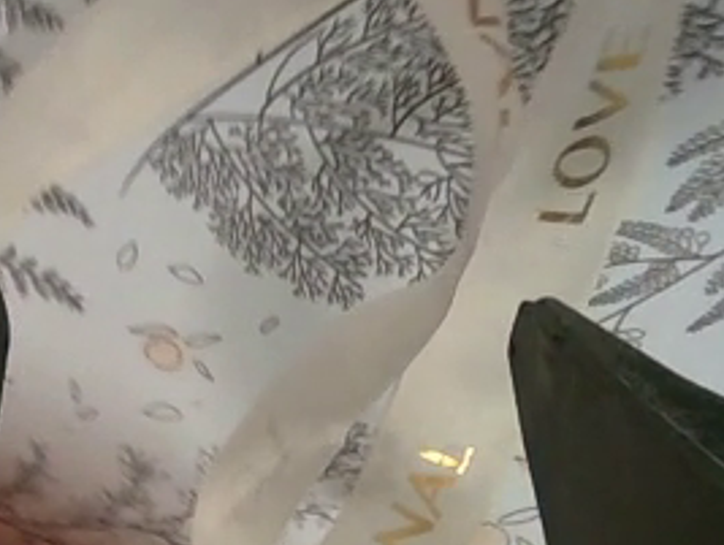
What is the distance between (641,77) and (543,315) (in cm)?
4.8

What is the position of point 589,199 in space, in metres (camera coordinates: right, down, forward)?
(0.036, -0.012, 0.176)

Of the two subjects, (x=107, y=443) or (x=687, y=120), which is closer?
(x=687, y=120)

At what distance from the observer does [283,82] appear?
17.9 centimetres

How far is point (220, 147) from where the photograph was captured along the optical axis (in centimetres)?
18.8

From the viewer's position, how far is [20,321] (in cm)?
21.7

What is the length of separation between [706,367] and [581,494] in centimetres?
7.1

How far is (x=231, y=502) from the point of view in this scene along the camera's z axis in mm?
221

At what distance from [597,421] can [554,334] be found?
0.02m

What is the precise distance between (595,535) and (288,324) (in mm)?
94

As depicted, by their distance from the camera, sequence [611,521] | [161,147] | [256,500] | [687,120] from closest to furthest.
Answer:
[611,521] → [687,120] → [161,147] → [256,500]

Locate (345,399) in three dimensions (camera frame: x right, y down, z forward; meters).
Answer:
(-0.003, 0.024, 0.205)

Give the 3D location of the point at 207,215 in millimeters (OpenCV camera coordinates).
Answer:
(-29, -11, 195)

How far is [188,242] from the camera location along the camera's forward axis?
0.20 m

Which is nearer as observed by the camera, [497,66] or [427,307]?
[497,66]

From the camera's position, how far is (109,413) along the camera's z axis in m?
0.22

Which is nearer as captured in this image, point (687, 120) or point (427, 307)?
point (687, 120)

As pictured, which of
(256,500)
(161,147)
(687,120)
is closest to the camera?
(687,120)

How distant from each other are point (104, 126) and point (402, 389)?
73mm

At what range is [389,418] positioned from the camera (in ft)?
0.67

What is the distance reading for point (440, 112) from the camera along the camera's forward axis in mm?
175

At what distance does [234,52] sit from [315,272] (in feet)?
0.14

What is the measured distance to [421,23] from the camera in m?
0.17
